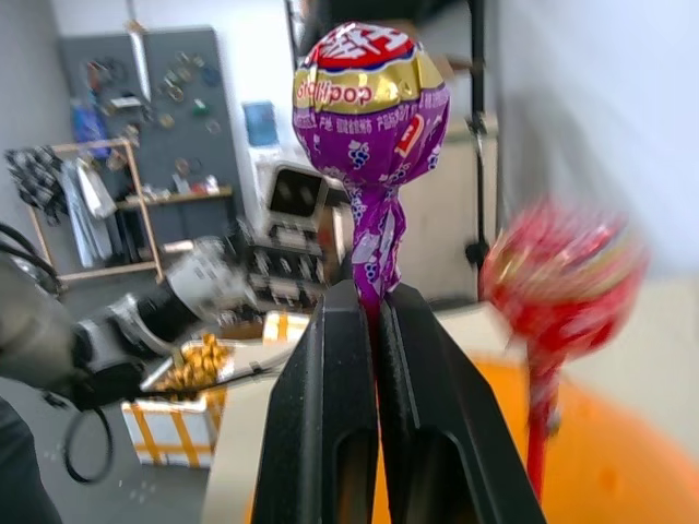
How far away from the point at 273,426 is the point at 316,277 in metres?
0.251

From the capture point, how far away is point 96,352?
13.38 inches

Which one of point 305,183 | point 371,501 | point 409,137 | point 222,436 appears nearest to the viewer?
point 371,501

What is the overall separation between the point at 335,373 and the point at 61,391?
36.5cm

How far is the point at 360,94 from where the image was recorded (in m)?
0.084

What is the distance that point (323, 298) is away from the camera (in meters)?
0.084

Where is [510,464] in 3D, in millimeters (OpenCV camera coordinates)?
(22, 27, 57)

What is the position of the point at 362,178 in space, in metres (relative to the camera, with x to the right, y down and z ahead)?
(0.004, -0.017, 0.089)

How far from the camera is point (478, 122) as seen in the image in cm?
101.0

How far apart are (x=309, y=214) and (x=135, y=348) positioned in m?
0.182

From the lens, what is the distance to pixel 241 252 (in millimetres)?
316

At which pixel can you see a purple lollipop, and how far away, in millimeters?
(370, 98), 83 millimeters

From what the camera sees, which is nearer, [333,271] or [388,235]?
[388,235]

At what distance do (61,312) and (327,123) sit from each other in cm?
33.8

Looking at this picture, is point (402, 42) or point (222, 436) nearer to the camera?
point (402, 42)

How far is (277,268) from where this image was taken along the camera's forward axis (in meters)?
0.313

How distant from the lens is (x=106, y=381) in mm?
341

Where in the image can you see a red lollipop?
(564, 268)

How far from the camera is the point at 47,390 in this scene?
33.3 centimetres
